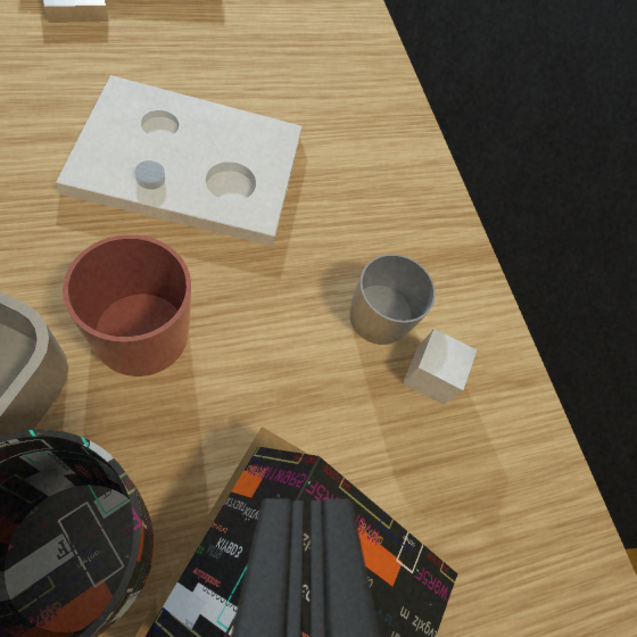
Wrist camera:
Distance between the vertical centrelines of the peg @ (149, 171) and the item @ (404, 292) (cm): 17 cm
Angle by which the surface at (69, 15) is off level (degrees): 90 degrees
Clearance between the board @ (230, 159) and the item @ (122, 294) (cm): 5 cm
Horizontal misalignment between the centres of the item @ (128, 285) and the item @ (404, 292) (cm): 14 cm
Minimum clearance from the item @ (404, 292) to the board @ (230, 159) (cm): 6 cm
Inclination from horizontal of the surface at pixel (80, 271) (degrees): 88 degrees
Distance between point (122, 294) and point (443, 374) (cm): 18 cm
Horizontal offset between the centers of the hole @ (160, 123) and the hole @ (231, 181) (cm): 6 cm
